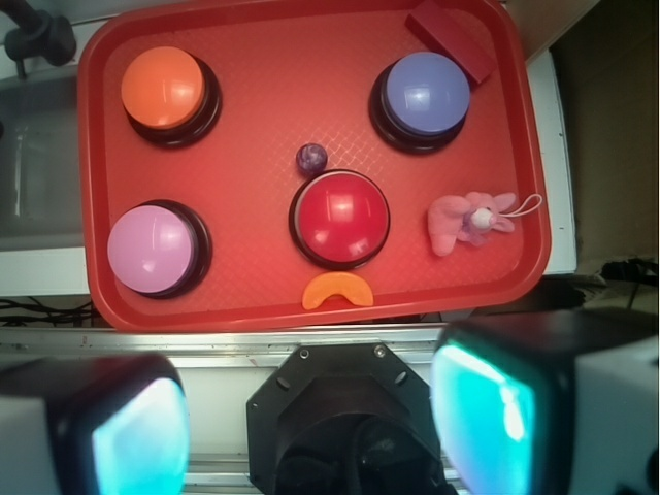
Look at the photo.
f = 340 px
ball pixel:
(310, 158)
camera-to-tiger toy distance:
Tiger toy not visible.
